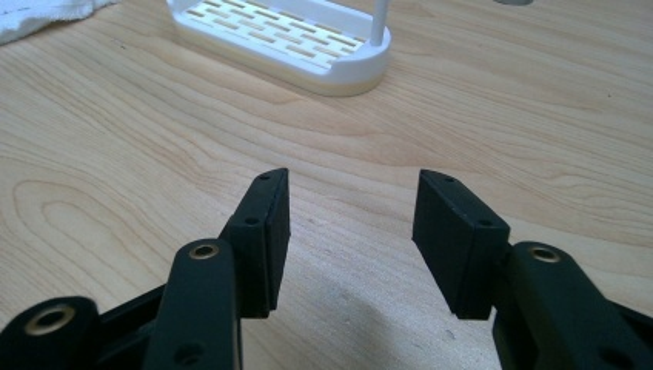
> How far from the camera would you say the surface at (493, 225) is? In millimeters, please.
about 72 millimeters
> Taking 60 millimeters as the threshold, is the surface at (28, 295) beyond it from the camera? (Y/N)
Y
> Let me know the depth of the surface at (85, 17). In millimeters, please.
about 259 millimeters
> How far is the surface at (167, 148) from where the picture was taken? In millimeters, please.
about 176 millimeters
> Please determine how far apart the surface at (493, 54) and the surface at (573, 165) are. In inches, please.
about 4.4 inches
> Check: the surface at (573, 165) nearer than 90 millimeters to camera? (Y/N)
N
